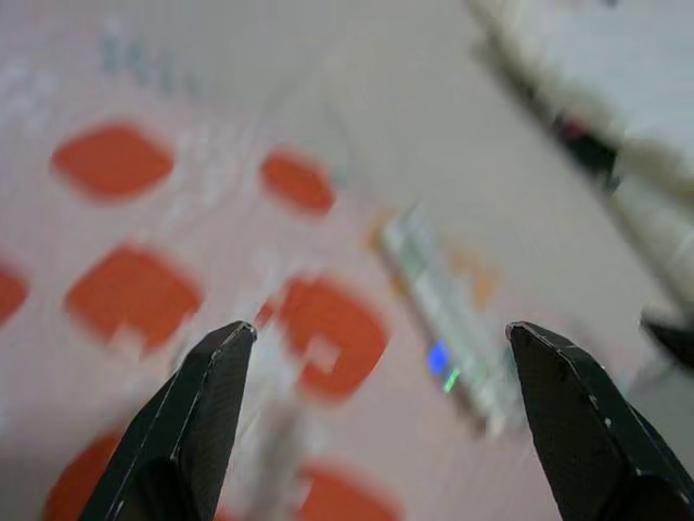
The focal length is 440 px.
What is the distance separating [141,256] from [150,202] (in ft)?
0.122

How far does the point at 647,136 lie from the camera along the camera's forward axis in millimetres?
582

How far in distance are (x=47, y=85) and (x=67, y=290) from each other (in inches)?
6.03

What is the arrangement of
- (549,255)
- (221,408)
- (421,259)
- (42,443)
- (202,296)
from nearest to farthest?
(221,408), (42,443), (202,296), (421,259), (549,255)

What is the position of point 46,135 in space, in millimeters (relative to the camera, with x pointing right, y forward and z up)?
(-181, 261, 74)

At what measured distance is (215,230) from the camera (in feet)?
0.857

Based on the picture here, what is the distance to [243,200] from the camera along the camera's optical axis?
11.05 inches

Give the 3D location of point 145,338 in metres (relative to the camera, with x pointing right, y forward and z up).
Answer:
(-0.102, 0.218, -0.039)

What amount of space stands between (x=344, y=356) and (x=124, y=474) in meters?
0.184

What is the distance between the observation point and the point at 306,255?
0.273 meters

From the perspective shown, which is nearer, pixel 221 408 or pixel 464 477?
pixel 221 408

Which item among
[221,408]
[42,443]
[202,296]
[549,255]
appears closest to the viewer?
[221,408]

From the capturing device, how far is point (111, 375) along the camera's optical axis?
208 millimetres

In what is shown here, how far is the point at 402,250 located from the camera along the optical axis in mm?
301

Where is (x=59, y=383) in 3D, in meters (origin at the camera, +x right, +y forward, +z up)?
(-0.134, 0.203, -0.057)

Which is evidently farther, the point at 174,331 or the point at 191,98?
the point at 191,98

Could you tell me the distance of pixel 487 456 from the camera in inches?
9.92

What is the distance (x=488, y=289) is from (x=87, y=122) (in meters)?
0.292

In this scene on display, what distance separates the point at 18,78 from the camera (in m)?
0.280

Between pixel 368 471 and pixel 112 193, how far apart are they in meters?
0.207

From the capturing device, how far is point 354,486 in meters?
0.218

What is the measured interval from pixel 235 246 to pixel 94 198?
0.082m

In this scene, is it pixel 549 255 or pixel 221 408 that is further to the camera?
pixel 549 255
